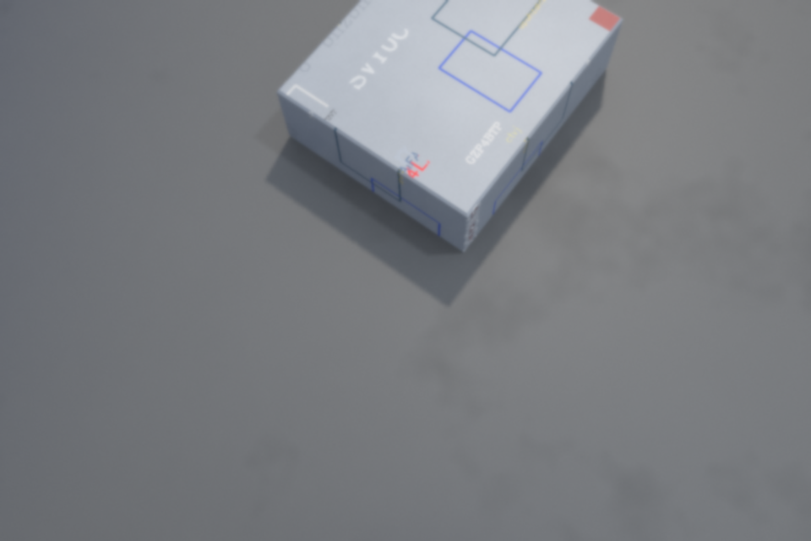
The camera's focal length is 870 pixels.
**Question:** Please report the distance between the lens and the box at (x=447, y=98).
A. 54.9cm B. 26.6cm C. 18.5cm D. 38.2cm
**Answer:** B.

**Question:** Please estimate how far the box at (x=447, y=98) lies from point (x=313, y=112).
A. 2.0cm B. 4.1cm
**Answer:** B.

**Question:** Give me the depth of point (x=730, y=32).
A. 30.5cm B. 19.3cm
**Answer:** A.

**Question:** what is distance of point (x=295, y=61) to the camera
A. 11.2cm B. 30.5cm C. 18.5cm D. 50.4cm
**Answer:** B.

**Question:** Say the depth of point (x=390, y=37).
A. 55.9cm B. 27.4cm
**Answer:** B.

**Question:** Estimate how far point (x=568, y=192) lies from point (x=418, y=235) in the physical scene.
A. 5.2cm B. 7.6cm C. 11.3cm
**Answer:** A.

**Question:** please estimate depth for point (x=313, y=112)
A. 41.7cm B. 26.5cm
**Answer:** B.

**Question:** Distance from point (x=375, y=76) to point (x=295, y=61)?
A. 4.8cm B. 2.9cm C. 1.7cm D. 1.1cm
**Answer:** A.

